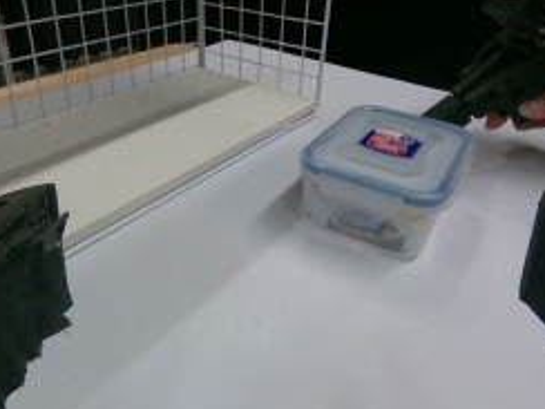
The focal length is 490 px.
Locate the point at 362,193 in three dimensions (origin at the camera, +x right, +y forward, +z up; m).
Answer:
(0.052, 0.287, 0.007)

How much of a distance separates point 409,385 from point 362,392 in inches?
0.90

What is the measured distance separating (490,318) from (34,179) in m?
0.296

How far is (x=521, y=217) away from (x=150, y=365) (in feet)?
0.909

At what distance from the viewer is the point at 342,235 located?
1.035 feet

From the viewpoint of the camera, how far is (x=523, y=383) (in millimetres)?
233

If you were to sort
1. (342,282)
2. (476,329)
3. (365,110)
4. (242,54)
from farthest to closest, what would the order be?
(242,54) > (365,110) > (342,282) > (476,329)

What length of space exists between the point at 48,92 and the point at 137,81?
3.80 inches

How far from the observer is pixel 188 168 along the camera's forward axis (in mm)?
355

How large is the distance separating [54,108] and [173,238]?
21.7 cm

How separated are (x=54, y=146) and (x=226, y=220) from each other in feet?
0.502

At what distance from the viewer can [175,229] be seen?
1.032ft

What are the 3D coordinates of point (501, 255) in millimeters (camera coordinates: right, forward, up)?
(145, 316, -33)

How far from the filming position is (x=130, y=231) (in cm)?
30.8

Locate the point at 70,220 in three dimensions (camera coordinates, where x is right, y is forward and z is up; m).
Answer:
(-0.124, 0.290, -0.010)

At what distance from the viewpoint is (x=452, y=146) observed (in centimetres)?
32.8

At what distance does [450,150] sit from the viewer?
12.65 inches

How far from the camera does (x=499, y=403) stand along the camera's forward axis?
0.729 ft

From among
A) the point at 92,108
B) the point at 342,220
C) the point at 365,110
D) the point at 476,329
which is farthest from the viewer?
the point at 92,108

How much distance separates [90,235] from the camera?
29.3cm

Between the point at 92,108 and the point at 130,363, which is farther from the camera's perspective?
the point at 92,108

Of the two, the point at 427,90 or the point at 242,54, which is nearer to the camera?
the point at 427,90
